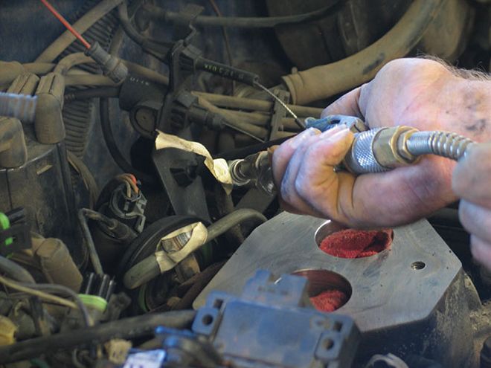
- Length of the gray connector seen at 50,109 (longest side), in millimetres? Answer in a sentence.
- I make the gray connector seen at 50,109 about 42 mm.
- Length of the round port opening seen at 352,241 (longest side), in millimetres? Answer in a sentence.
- I make the round port opening seen at 352,241 about 47 mm.
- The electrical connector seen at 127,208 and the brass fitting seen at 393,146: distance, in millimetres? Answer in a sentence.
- It comes to 202 mm.
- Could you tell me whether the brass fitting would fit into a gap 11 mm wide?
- No
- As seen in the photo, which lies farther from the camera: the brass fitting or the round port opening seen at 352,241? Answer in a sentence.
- The round port opening sits farther back.
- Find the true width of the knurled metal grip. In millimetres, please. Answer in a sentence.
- I'd say 24 mm.
